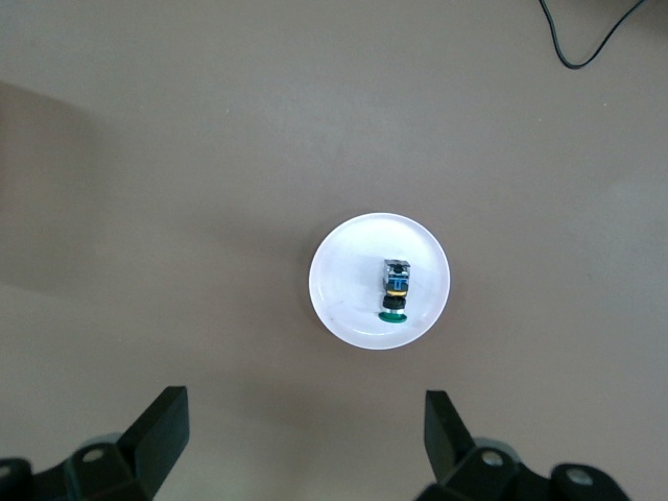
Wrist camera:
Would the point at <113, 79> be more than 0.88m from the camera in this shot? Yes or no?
No.

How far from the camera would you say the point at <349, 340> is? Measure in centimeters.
55.2cm.

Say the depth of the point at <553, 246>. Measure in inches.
21.5in.

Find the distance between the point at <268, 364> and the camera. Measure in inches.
22.6in.

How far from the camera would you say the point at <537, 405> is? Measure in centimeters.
58.6cm.

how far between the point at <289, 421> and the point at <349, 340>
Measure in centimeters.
15.6cm.

